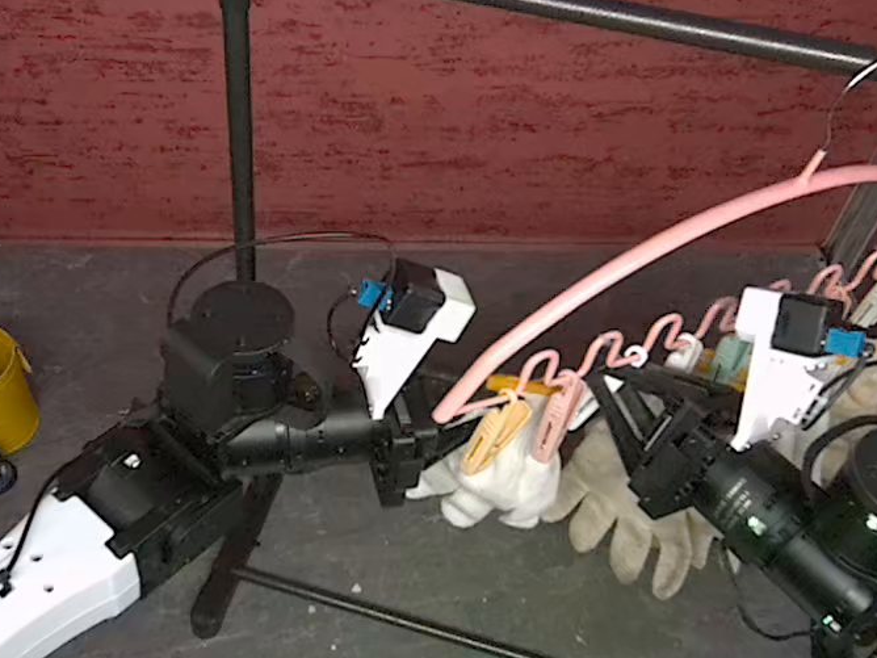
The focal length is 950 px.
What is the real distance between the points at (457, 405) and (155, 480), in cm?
17.1
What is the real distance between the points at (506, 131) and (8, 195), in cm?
62.7
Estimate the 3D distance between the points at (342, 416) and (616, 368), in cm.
17.3
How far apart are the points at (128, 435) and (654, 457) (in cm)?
30.7
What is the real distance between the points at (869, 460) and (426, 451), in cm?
22.5
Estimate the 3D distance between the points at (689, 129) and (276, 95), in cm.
48.6
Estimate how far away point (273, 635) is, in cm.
91.0
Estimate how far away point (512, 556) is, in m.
0.964
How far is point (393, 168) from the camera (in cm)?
116.2
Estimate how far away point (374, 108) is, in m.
1.093
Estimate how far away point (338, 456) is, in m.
0.574
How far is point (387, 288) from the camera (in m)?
0.523
